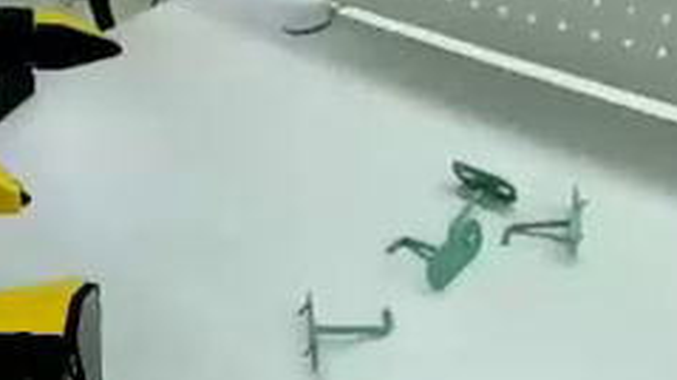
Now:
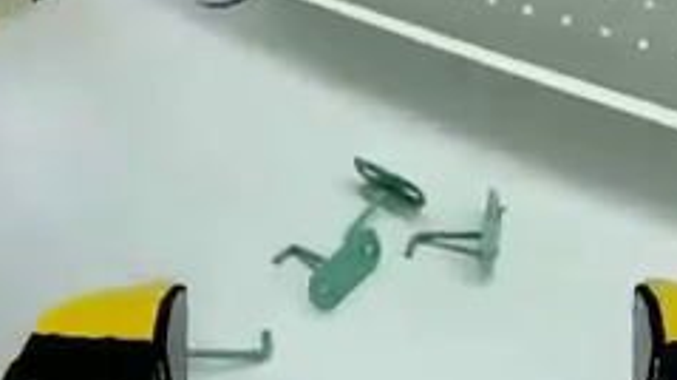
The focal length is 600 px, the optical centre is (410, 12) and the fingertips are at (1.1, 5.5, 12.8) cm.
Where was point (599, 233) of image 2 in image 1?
[666, 224]
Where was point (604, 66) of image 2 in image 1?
[661, 82]
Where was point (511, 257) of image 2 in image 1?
[593, 243]
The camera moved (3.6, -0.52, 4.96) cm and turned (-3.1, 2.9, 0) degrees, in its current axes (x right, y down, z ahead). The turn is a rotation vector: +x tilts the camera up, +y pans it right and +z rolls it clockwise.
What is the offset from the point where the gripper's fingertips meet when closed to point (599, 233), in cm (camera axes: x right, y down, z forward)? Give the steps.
Same point in image 1: (666, 224)
Lens distortion: too large to triangulate
Depth ≈ 26.8 cm
Right of the camera ≈ 9.2 cm
Down from the camera ≈ 10.8 cm
Offset = (right, down, depth) - fingertips = (9.2, 10.8, 26.8) - (1.1, 5.5, 12.8) = (8.1, 5.3, 14.0) cm
Between the fingers? no
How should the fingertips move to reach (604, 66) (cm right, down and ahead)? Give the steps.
Same point in image 1: (661, 82)
Lens distortion: too large to triangulate
Depth ≈ 34.7 cm
Right of the camera ≈ 11.7 cm
Down from the camera ≈ 3.3 cm
Offset = (right, down, depth) - fingertips = (11.7, 3.3, 34.7) - (1.1, 5.5, 12.8) = (10.6, -2.2, 21.9) cm
Between the fingers? no
